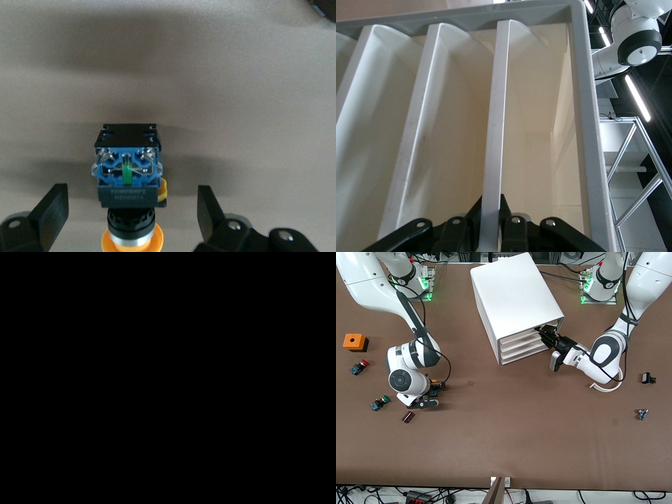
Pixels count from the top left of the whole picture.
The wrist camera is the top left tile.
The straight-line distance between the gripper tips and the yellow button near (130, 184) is 3.5 centimetres.
